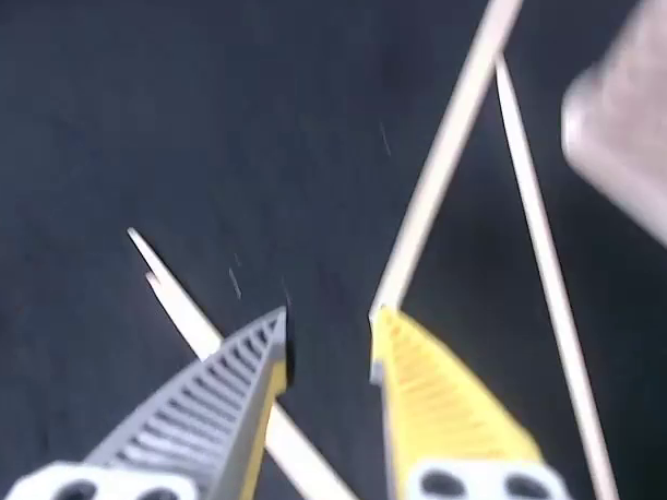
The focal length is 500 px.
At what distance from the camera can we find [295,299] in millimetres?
227

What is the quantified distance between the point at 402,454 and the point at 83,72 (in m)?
0.28

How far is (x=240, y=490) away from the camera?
9.0cm

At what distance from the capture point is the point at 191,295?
237 mm

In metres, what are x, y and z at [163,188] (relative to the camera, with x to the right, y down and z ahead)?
(-0.088, -0.032, 0.252)

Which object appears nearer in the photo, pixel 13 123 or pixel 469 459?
pixel 469 459

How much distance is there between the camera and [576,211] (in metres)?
0.21

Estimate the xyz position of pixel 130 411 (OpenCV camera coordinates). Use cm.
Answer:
(-9.6, 7.6, 23.2)

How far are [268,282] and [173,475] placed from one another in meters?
0.16

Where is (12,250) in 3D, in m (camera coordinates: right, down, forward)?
(-0.173, 0.000, 0.263)

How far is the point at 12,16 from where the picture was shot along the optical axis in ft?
0.99

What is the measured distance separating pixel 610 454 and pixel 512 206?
10.3cm

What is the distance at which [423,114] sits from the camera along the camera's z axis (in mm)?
235

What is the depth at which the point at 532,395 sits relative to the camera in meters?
0.20

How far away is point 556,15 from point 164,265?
0.22 meters

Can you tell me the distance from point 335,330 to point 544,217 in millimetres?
101

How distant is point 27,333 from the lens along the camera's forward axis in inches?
9.87

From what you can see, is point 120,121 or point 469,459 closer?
point 469,459

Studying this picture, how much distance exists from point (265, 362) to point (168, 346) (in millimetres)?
139

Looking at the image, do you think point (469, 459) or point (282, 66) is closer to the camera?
point (469, 459)

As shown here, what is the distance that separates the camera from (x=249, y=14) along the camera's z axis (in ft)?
0.88
